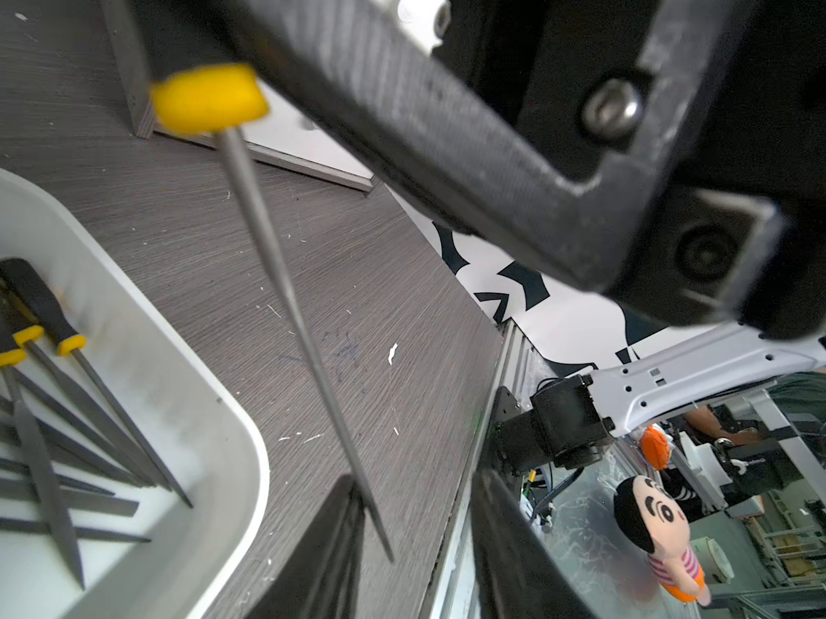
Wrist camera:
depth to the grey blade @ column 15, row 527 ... 16.6 cm
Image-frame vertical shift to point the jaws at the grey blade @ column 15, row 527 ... down
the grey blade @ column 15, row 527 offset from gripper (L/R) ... left 19.0 cm
